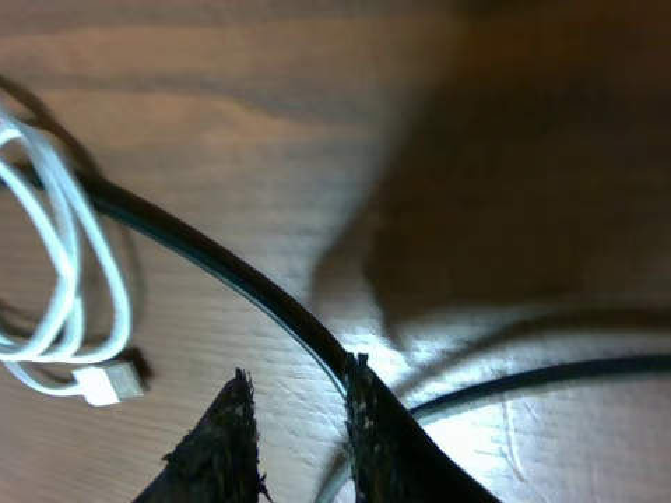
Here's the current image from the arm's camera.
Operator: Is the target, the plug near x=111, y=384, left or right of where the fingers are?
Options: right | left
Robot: left
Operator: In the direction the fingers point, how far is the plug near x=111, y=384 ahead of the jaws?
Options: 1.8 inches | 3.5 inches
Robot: 1.8 inches
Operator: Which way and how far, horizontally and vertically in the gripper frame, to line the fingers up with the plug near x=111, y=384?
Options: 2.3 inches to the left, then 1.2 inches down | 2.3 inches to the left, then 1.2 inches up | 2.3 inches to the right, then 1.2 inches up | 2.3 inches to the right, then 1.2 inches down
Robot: 2.3 inches to the left, then 1.2 inches down
